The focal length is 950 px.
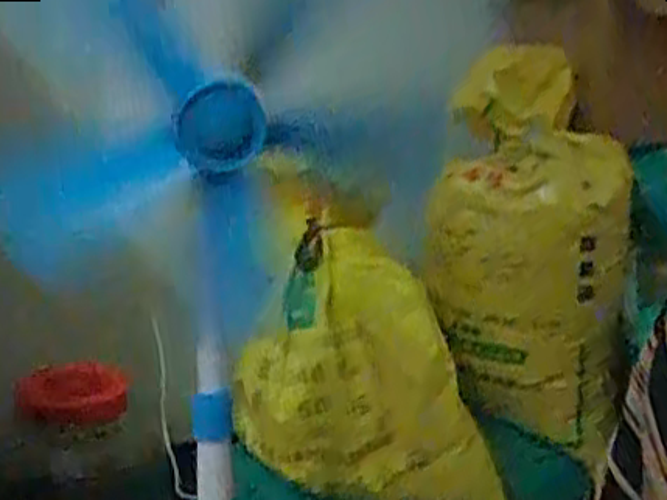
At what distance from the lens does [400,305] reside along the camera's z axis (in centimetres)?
144.9

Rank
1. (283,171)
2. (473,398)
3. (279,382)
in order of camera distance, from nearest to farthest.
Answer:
(283,171)
(279,382)
(473,398)

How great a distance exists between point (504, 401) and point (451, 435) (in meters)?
0.177

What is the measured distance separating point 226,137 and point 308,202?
1.181 ft

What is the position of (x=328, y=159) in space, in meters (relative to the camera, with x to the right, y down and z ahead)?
(-0.006, -0.126, 1.308)

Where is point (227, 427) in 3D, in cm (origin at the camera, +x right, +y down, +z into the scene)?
(-15.1, 25.4, 135.6)

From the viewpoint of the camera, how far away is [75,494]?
4.653ft

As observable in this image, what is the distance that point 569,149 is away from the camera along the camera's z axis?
1.493 m

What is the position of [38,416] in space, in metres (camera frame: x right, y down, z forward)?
(-0.440, 0.249, 1.423)

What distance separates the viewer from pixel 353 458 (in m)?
1.431

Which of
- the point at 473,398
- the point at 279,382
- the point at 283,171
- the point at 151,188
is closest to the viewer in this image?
the point at 151,188

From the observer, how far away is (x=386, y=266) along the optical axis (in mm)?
1463

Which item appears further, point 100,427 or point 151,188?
point 100,427

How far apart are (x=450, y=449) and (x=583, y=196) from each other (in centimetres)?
45.3

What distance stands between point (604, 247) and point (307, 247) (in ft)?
1.570

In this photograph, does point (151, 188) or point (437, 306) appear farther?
point (437, 306)

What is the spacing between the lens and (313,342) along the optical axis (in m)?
1.395

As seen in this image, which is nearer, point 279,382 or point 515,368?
point 279,382

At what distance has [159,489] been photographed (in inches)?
57.51

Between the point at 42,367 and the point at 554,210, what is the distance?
2.606 ft

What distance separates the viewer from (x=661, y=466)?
0.829 ft

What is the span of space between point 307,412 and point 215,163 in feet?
1.683

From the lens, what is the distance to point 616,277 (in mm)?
1509
